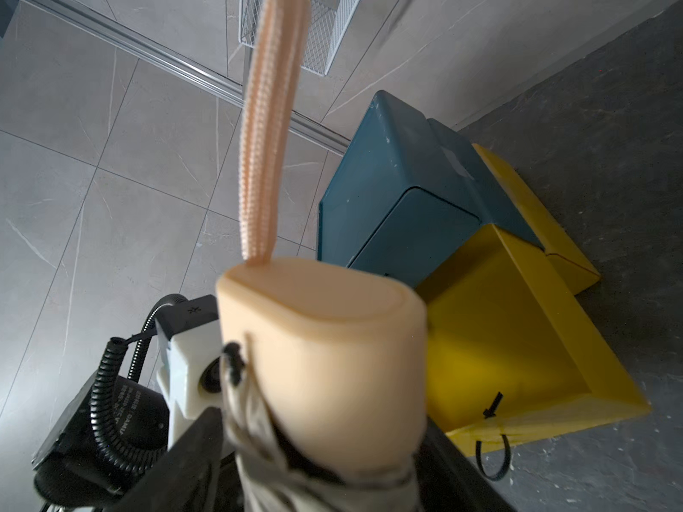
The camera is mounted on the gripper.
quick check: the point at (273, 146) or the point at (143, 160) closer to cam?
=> point at (273, 146)
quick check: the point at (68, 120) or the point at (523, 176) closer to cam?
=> point at (523, 176)
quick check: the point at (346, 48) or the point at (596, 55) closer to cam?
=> point at (596, 55)
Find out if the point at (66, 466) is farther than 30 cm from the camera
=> no
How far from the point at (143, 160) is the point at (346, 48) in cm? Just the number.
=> 51.0
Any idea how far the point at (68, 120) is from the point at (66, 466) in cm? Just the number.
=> 75.0
